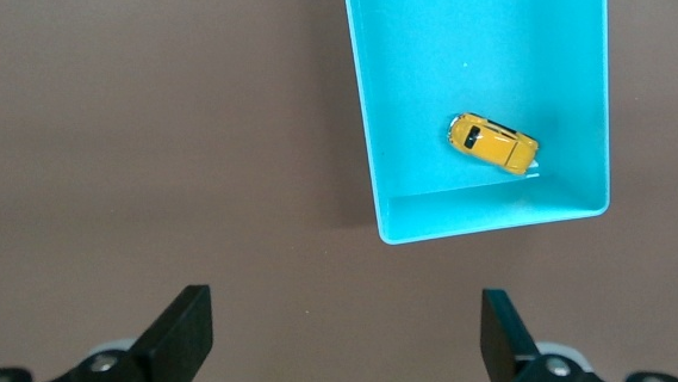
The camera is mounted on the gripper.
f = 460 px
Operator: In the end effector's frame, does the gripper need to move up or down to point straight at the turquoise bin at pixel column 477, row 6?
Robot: up
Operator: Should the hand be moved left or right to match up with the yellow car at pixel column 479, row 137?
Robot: right
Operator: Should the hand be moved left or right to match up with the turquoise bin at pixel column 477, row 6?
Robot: right
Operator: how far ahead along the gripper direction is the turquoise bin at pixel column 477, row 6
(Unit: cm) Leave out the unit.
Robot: 37.7
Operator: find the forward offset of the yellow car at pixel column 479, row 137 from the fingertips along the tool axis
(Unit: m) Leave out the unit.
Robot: 0.362
